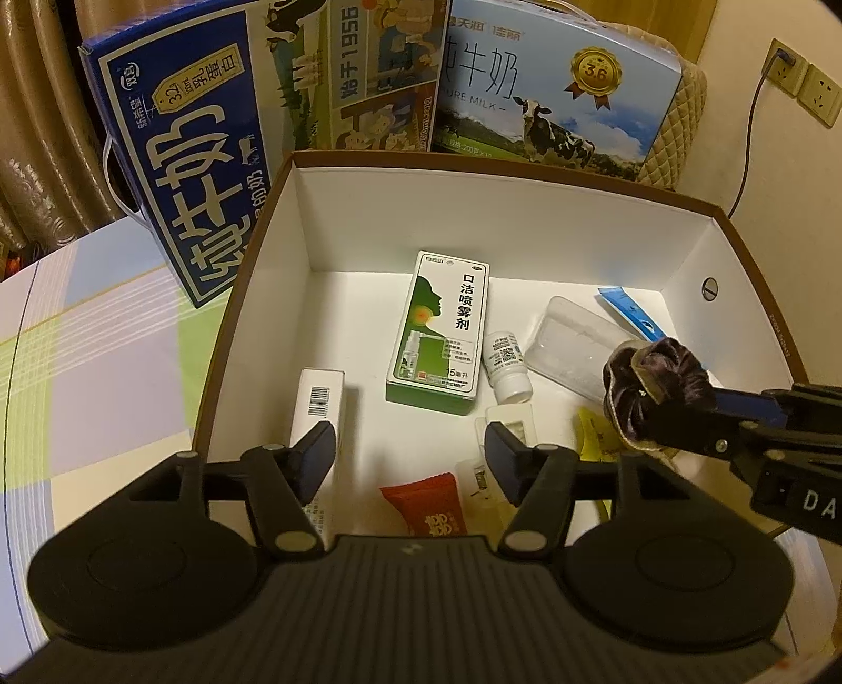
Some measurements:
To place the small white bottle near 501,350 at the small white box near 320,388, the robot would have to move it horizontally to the left in the image.
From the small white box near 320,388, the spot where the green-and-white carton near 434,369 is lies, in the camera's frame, 0.067 metres to the right, 0.010 metres up and 0.022 metres forward.
